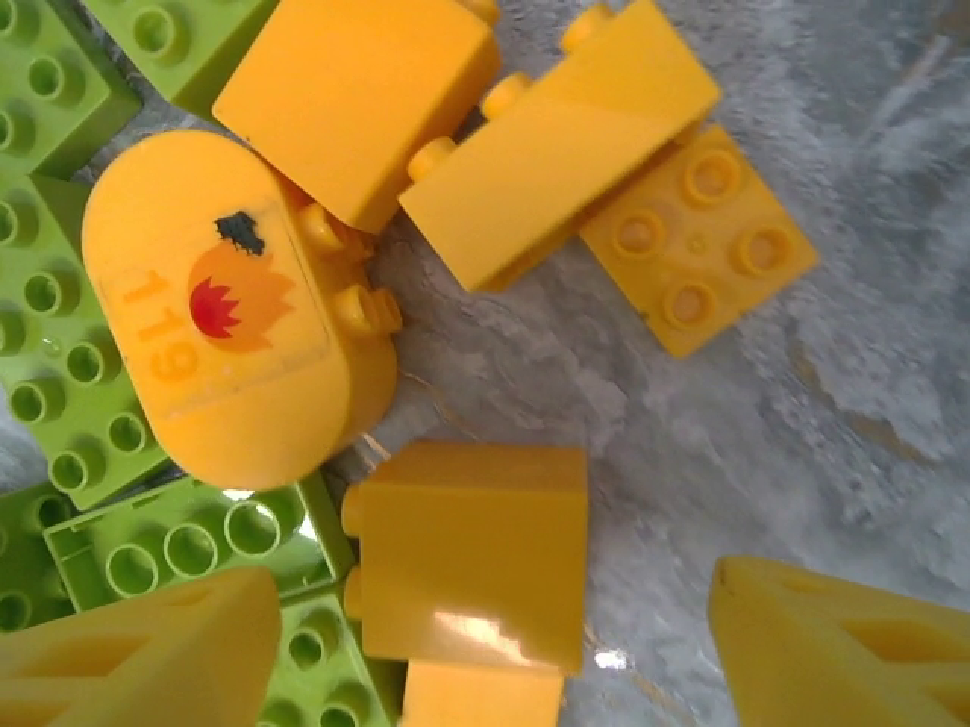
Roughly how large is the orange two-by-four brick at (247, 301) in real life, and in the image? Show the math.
Actual size ≈ 6.0 cm
Edge pixels: (178, 132), (315, 466)
Size in pixels = √((315 − 178)² + (466 − 132)²) = 361 px
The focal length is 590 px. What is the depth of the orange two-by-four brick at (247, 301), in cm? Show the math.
Depth = focal length × actual size / size in pixels = 590 × 6.0 / 361 = 9.8 cm
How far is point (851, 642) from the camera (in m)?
0.064
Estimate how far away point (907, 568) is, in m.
0.118
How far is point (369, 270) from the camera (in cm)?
12.8
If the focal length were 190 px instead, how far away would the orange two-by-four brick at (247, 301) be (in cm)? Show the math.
Depth = focal length × actual size / size in pixels = 190 × 6.0 / 361 = 3.2 cm
